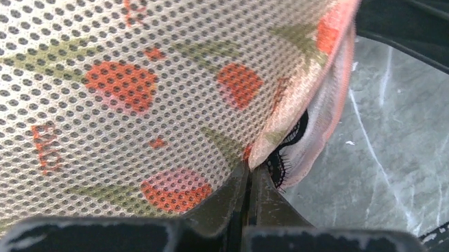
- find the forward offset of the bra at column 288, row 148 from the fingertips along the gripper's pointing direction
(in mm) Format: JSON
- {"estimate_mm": 12}
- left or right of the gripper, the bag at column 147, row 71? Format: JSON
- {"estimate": "left"}
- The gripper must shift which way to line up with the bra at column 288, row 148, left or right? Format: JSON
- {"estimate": "right"}
